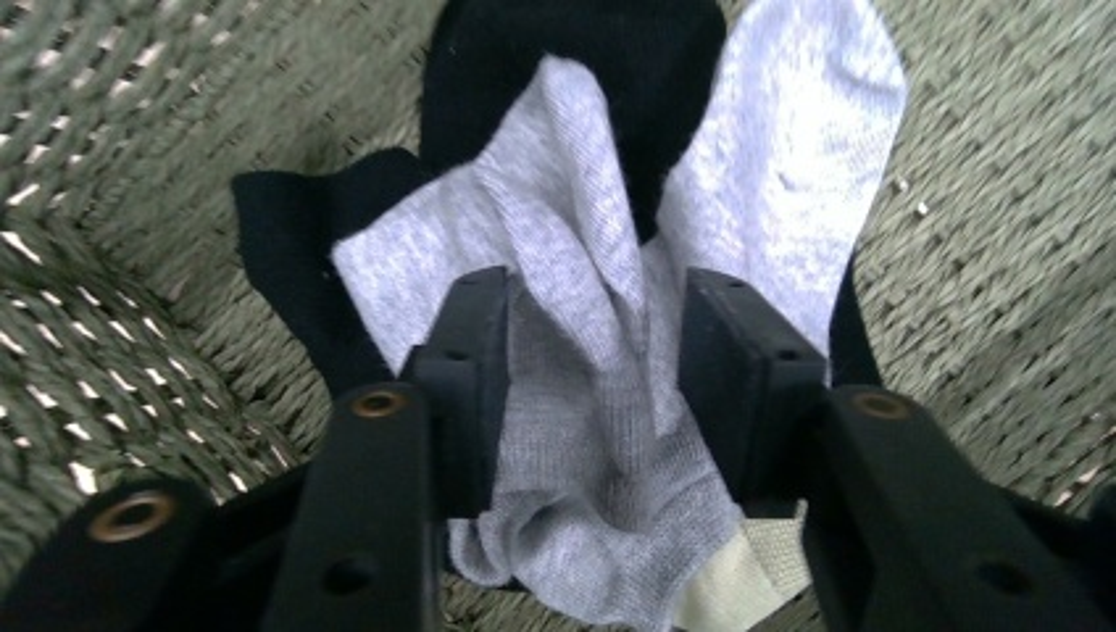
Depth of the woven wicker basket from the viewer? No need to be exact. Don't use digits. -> Six inches
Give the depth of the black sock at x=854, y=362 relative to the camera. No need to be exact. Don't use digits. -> Six inches
